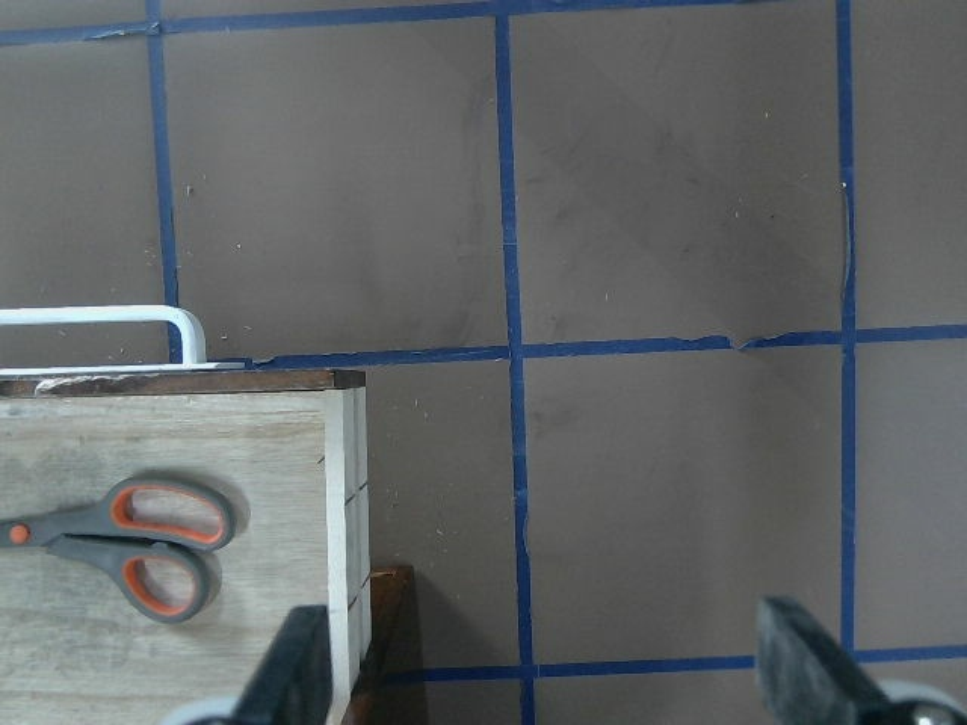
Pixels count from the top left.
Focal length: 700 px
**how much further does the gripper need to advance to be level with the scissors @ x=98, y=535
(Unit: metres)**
approximately 0.220 m

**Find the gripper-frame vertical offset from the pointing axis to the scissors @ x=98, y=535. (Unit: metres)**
0.060 m down

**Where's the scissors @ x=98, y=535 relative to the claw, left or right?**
left

